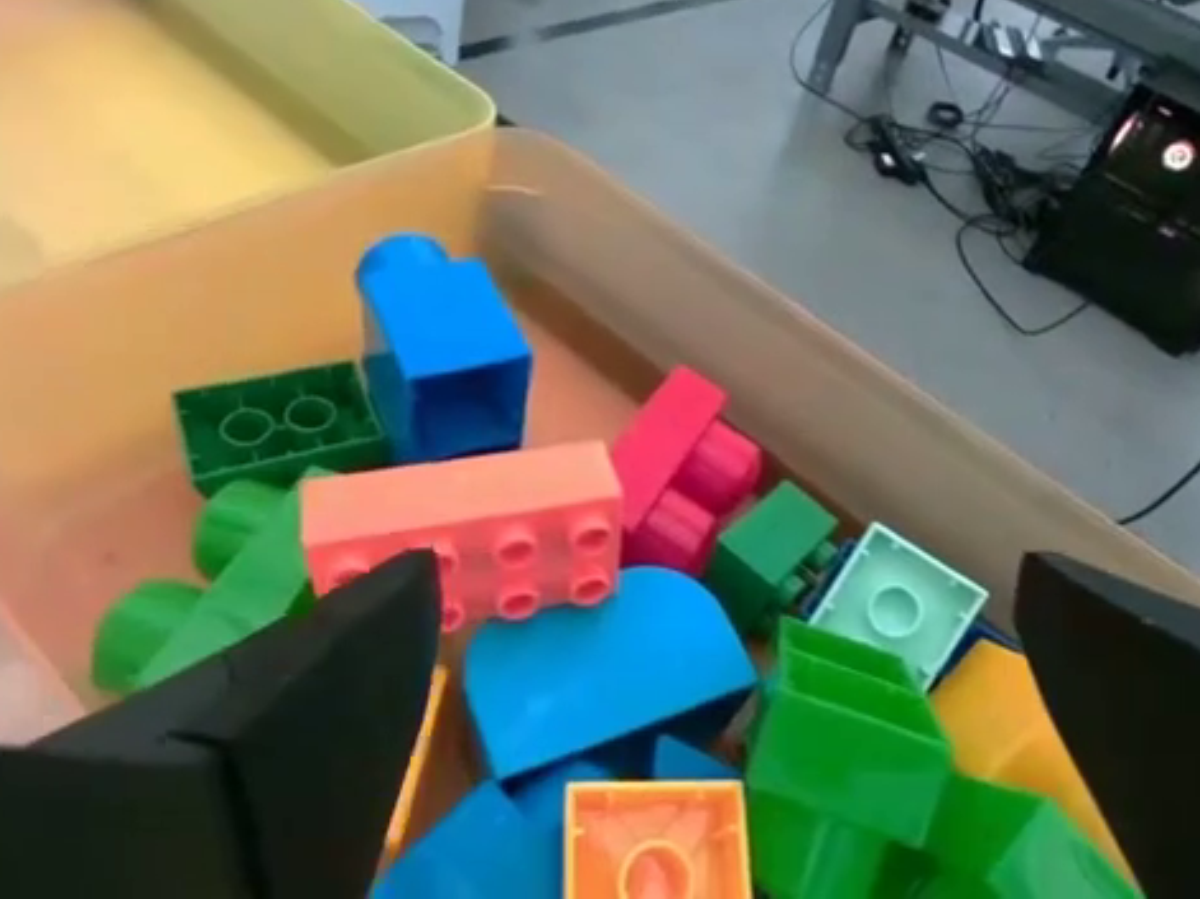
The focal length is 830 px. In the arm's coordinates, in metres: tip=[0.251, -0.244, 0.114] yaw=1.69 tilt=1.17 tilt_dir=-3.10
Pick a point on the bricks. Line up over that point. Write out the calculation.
Bricks: at (487, 533)
Going straight down, the gripper lands at: (654, 775)
Error right in the image ≈ -0.037 m
Error up in the image ≈ 0.042 m
Image right, in the arm's axes = (cos(yaw), sin(yaw)) = (cos(1.69), sin(1.69)) = (-0.119, 0.993)
Image up, in the arm's axes = (-sin(yaw), cos(yaw)) = (-0.993, -0.119)
Move = error right · image right + error up · image up = -0.037 · (-0.119, 0.993) + 0.042 · (-0.993, -0.119) = (-0.037, -0.042) m
Goal = tip + move = (0.251, -0.244) + (-0.037, -0.042) = (0.214, -0.286) m
Distance to move = √((-0.037)² + (-0.042)²) = 0.056 m
Lined up already (within 0.02 m)? 0.056 ≥ 0.02, so no
